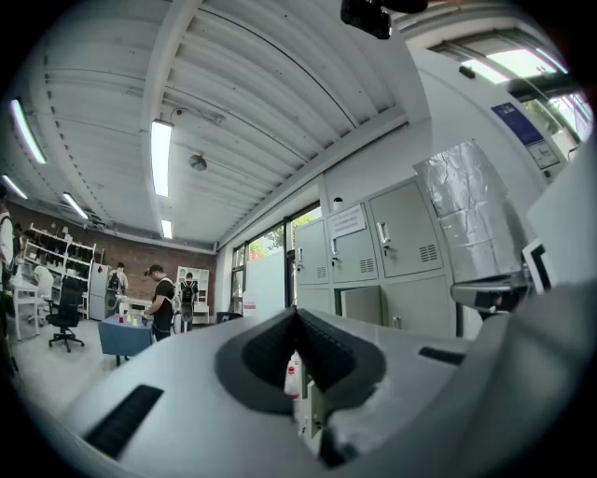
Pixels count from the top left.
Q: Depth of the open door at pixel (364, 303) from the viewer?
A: The open door at pixel (364, 303) sits about 0.51 m away.
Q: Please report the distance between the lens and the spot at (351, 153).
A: About 1.39 m from the camera.
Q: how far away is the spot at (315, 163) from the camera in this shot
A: The spot at (315, 163) sits about 1.61 m away.
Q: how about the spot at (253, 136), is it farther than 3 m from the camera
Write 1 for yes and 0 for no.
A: 0
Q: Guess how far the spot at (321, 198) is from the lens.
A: It's roughly 1.58 m from the lens.
